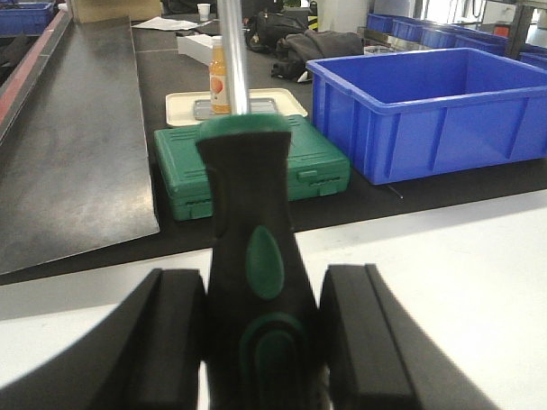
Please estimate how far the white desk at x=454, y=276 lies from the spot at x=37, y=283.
652 millimeters

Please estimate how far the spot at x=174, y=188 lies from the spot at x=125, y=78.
797 millimeters

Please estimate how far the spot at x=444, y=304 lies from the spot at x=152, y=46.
1670 millimeters

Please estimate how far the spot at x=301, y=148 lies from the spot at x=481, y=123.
355 millimeters

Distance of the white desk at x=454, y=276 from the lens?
722 millimeters

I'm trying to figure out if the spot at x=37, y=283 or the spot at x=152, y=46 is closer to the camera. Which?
the spot at x=37, y=283

